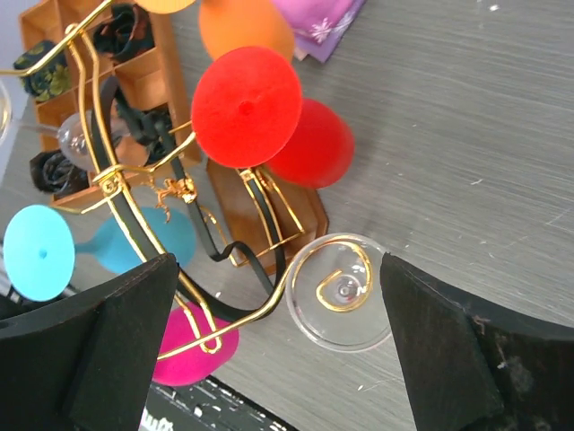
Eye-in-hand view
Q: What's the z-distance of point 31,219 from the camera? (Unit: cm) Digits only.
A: 27.5
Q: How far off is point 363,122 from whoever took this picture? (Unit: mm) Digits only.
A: 465
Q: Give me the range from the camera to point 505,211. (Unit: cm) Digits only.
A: 41.2
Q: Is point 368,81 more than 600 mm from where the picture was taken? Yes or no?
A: No
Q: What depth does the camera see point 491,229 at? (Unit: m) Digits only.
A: 0.416
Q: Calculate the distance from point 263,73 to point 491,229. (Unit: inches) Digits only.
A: 13.6
